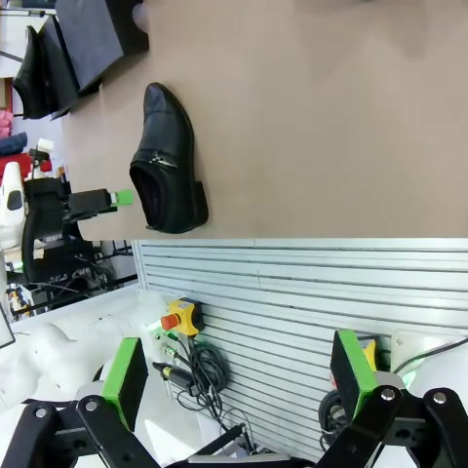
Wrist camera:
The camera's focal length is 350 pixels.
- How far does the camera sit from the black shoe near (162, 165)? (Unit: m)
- 0.537 m
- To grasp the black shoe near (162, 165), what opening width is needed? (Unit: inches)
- 4.1 in
